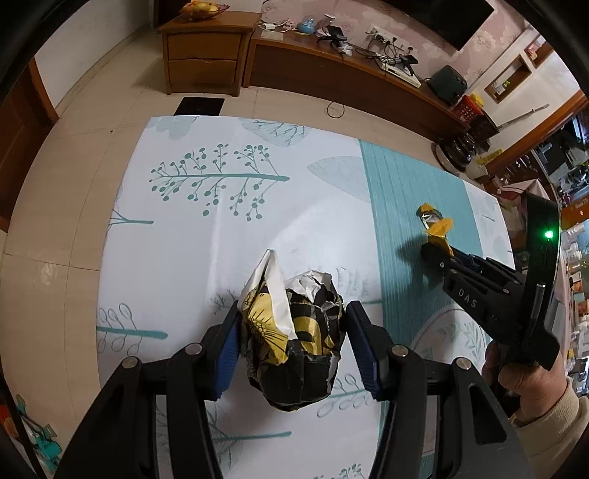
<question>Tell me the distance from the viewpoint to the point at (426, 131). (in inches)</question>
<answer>About 55.8 inches.</answer>
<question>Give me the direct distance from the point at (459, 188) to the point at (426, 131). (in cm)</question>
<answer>About 162.7 centimeters.</answer>
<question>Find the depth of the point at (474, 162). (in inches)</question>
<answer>About 57.2 inches.</answer>
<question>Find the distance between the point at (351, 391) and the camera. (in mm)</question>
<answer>About 156 millimeters.</answer>
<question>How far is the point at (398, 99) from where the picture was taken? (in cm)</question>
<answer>About 116.9 centimeters.</answer>
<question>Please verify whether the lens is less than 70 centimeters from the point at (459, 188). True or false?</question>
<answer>True.</answer>
